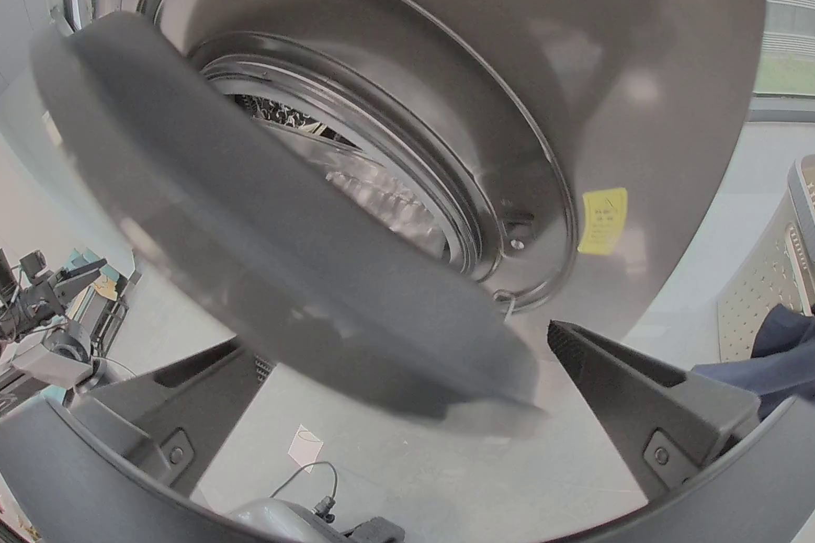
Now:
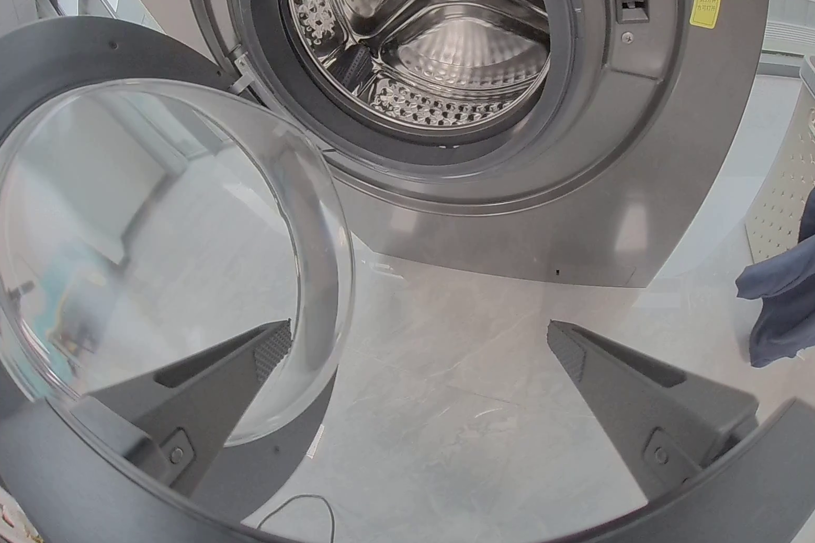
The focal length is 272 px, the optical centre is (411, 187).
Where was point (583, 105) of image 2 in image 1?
[488, 273]
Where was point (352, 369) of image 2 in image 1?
[333, 408]
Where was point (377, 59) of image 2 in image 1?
hidden
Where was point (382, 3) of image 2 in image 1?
hidden
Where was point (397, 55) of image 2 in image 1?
hidden
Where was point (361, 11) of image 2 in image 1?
hidden
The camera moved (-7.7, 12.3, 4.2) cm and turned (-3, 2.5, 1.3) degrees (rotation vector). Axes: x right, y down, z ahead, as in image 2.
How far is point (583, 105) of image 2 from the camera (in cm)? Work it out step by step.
Same point in image 1: (488, 273)
Lens distortion: too large to triangulate
Depth ≈ 18.5 cm
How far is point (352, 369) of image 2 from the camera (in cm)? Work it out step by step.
Same point in image 1: (333, 408)
Lens distortion: too large to triangulate
Depth ≈ 51.2 cm
